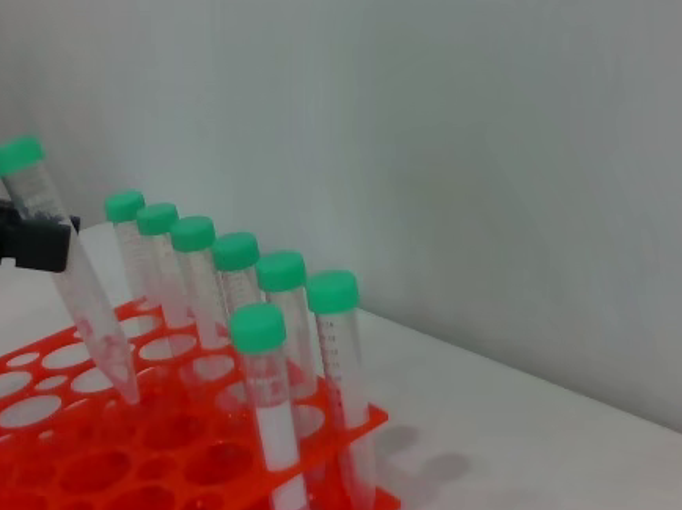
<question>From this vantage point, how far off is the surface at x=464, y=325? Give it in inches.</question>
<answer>22.4 in</answer>
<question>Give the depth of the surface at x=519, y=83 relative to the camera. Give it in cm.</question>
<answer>47.0 cm</answer>
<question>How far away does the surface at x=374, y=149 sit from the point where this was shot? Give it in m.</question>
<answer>0.570 m</answer>
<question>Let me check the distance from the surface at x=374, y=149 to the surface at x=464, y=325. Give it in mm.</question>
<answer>119 mm</answer>
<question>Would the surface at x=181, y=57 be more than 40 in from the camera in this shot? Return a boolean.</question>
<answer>false</answer>
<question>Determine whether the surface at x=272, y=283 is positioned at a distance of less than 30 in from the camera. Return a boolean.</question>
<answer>true</answer>
